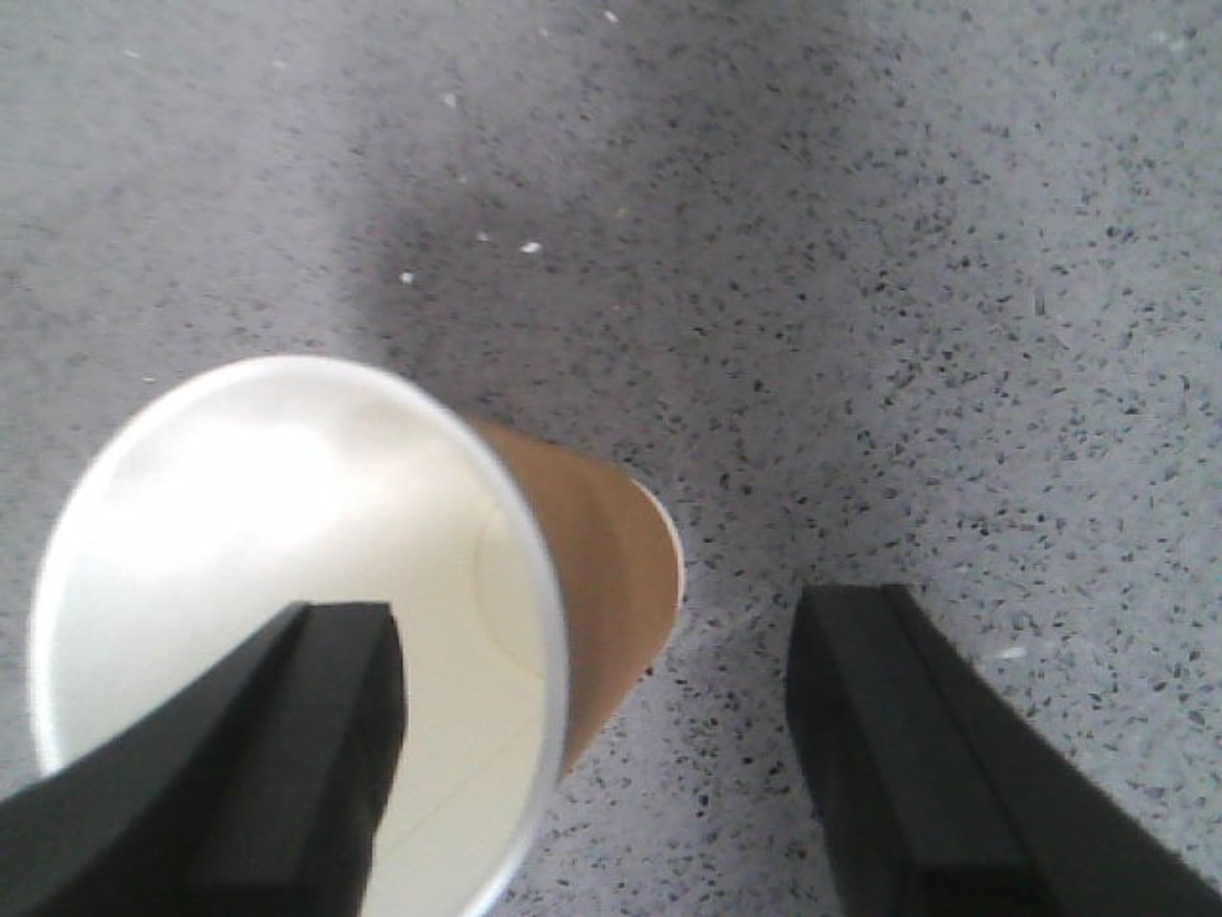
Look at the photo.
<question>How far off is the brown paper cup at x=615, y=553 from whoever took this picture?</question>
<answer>About 17.8 centimeters.</answer>
